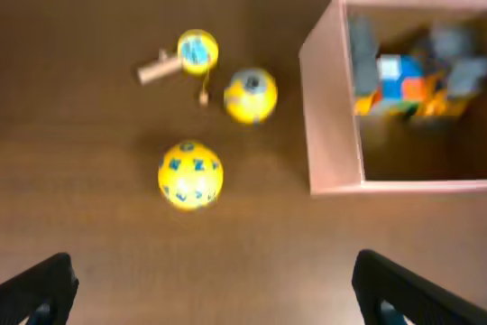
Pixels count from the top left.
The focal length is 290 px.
Relative to my fingertips, how far to the side is the box located at (331, 117)? No need to be exact. Use a full sentence.
Answer: Lining my fingers up with the box located at (331, 117) takes a sideways move of 11 centimetres to the right.
What is the up/down distance the TCP must travel in the tool frame to align with the small tag toy located at (197, 51)? No need to be exact. Use a full sentence.
Answer: In the gripper frame, the small tag toy located at (197, 51)'s up/down displacement from the approach line is 4 centimetres up.
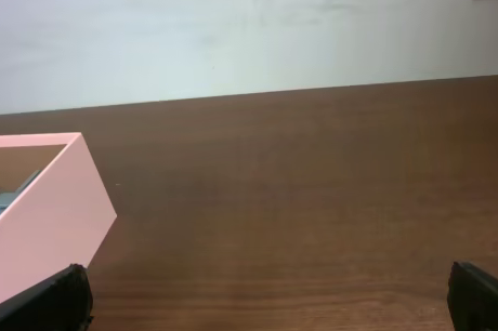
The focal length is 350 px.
Relative to my fingertips, how far to the side is the container located at (30, 216)? No need to be exact. Use a full sentence.
Answer: Lining my fingers up with the container located at (30, 216) takes a sideways move of 17 centimetres to the left.
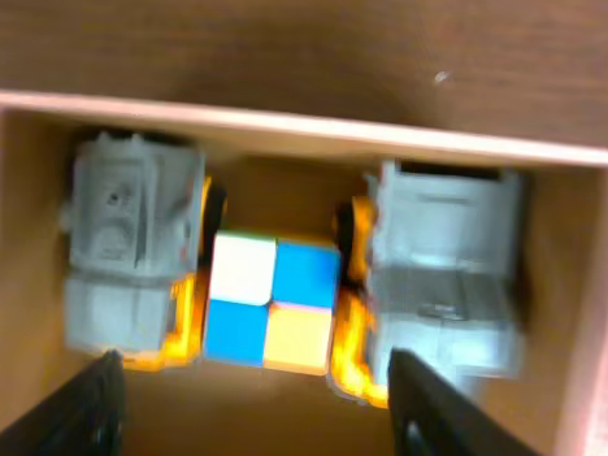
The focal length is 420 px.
Relative to my fingertips, how far to the side is the coloured cube located at (273, 300)? No need to be exact. Use a full sentence.
Answer: Lining my fingers up with the coloured cube located at (273, 300) takes a sideways move of 1 centimetre to the right.
